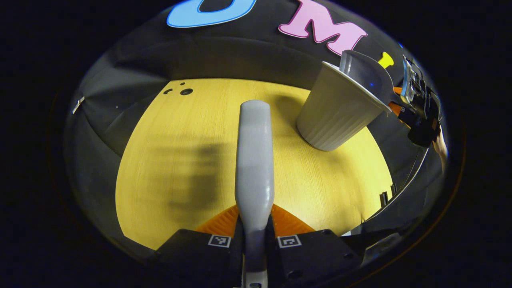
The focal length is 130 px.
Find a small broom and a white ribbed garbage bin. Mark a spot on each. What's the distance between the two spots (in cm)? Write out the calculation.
Small broom: pixel (254, 160), depth ≈ 11.0 cm
White ribbed garbage bin: pixel (336, 112), depth ≈ 24.6 cm
Gap across the image ≈ 21.6 cm
Depth gap = 24.6 - 11.0 = 13.6 cm
Total distance = √(gap across the image² + depth gap²) = √(21.6² + 13.6²) = 25.5 cm
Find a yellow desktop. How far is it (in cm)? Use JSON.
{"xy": [180, 160], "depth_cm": 27.6}
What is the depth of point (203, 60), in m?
0.404
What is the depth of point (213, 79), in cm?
52.9
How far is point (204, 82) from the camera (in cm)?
50.6
